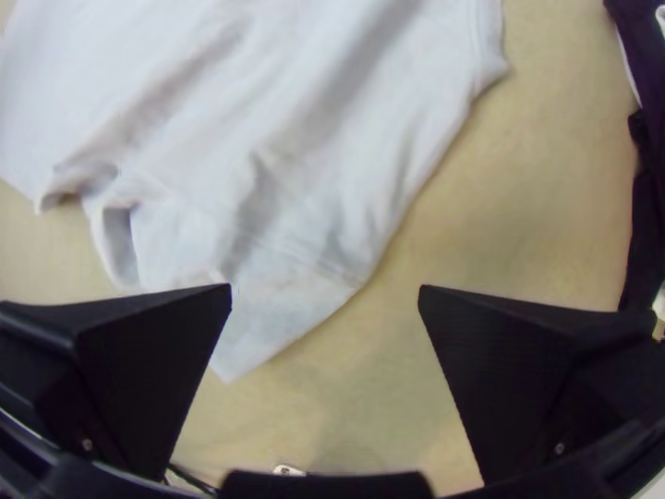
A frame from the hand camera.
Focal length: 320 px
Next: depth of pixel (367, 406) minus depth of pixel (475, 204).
~1.5 in
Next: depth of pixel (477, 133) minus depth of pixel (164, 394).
~3.9 in
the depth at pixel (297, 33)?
~6.4 in
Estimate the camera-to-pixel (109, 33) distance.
~6.7 in
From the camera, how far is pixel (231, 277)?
~7.8 in
